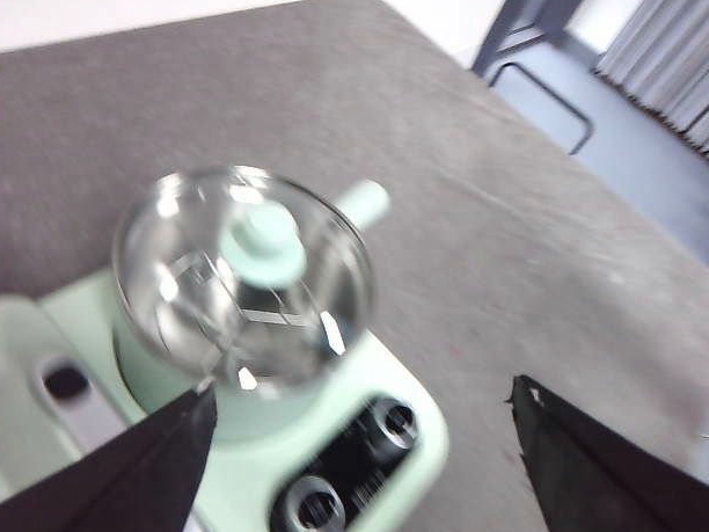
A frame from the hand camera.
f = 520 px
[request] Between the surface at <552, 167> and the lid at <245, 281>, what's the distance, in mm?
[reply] 613 mm
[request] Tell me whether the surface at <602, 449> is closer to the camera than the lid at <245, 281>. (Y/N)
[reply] Y
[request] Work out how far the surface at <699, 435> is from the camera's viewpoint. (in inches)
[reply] 22.2 in
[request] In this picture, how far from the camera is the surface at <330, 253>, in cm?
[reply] 36.4 cm
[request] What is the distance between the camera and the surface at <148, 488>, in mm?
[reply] 92 mm
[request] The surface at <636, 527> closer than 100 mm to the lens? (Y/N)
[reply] Y
